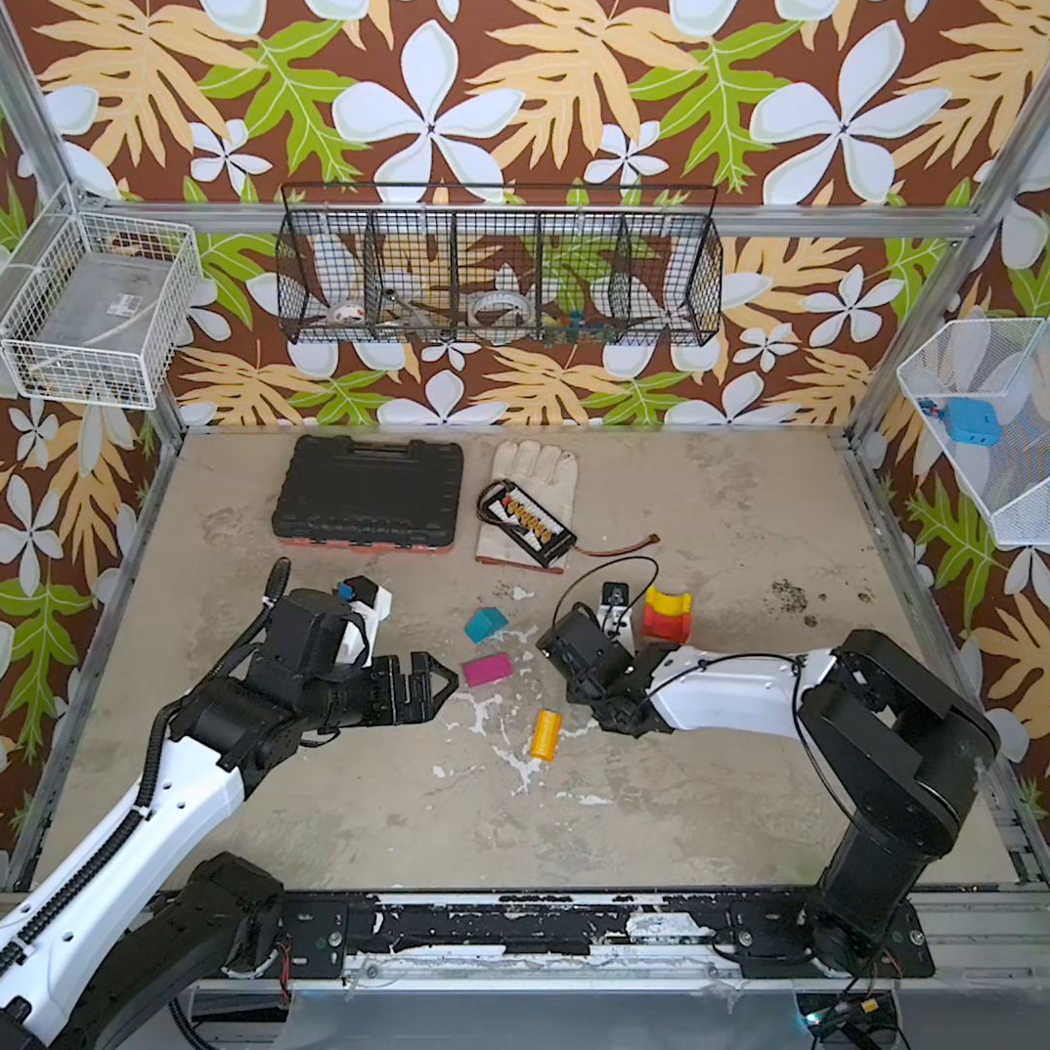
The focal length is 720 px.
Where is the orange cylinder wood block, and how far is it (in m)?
(544, 739), 0.882 m
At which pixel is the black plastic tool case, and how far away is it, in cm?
(335, 491), 109.4 cm
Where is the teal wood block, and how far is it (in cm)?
(480, 627), 97.7 cm
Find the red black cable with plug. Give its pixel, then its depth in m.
(654, 538), 1.084 m
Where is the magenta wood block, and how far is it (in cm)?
(495, 668), 96.2 cm
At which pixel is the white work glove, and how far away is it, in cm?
(546, 472), 115.3 cm
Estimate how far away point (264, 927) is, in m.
0.661
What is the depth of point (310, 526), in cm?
103.6
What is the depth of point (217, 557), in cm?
107.8
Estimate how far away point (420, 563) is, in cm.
105.4
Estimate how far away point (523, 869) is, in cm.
80.5
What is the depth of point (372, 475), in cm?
112.1
